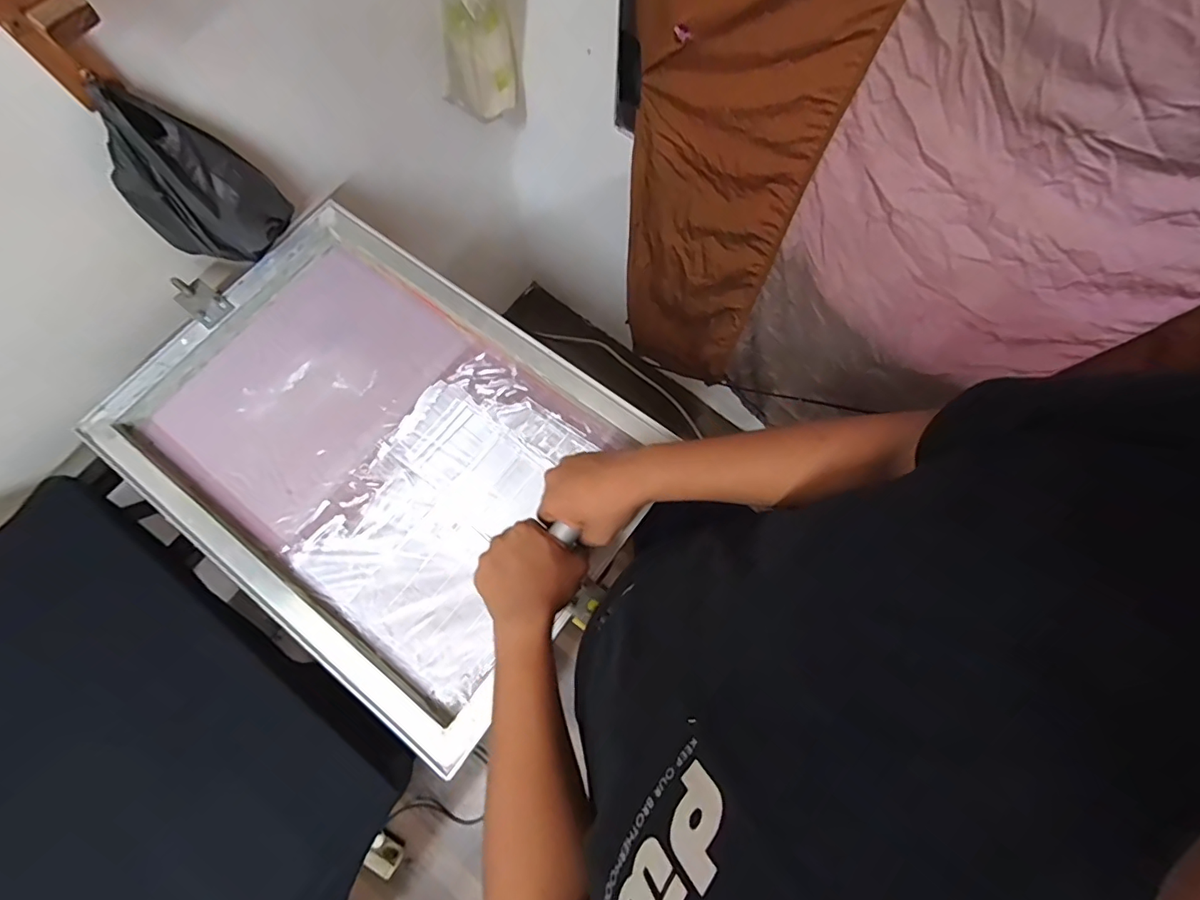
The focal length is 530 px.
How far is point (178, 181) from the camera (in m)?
0.642
